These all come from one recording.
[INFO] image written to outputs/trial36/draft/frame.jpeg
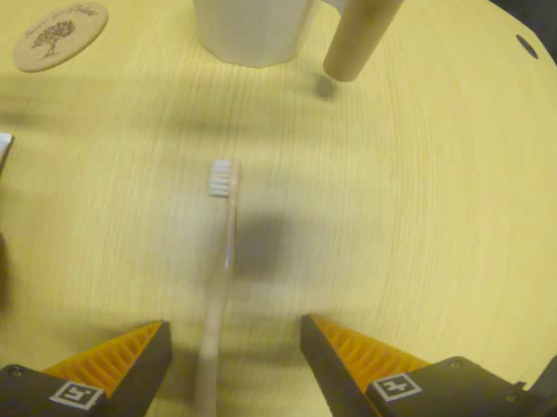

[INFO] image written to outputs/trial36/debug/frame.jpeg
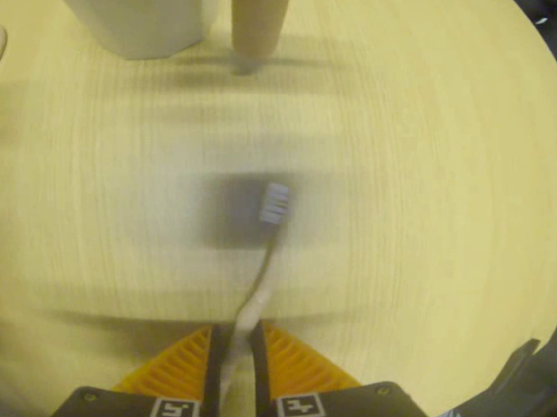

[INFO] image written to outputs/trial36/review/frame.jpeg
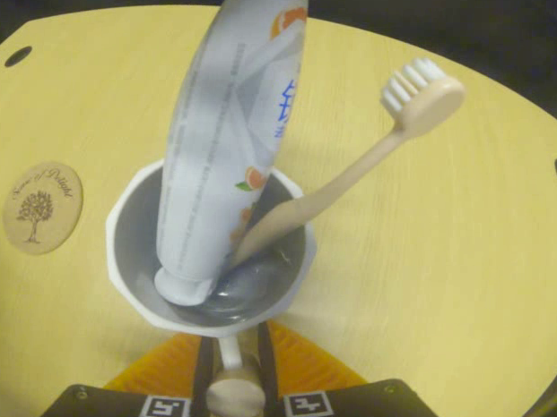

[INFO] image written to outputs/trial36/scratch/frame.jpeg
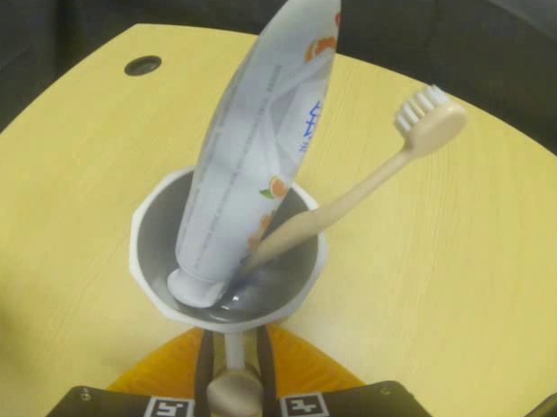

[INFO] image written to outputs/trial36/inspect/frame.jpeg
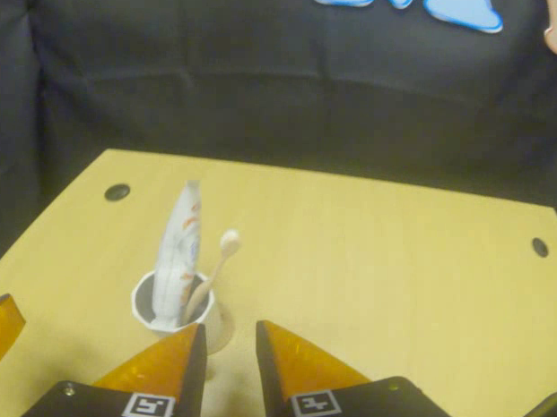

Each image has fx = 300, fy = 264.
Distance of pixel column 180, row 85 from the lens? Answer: 53.8 cm
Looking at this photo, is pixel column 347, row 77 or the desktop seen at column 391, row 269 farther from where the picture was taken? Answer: pixel column 347, row 77
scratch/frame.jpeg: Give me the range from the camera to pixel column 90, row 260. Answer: 20.1 cm
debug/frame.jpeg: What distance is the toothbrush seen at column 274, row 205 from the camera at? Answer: 15.3 cm
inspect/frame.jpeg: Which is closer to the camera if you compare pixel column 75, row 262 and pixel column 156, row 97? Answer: pixel column 75, row 262
